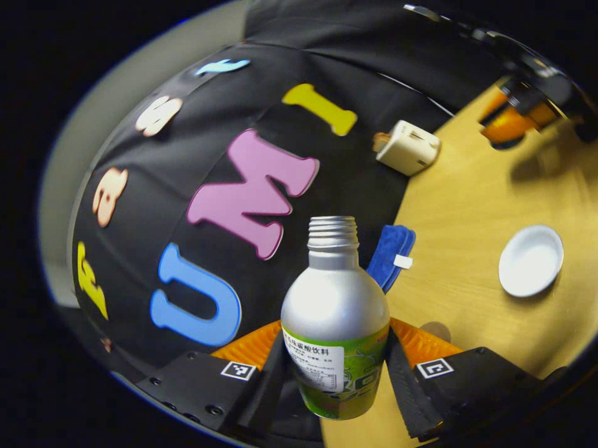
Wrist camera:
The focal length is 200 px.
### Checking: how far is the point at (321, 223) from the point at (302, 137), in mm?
599

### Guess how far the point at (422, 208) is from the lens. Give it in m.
0.48

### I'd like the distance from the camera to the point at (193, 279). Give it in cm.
51

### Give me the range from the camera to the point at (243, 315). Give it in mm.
505

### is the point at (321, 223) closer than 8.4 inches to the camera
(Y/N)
Y

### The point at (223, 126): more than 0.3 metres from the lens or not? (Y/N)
Y

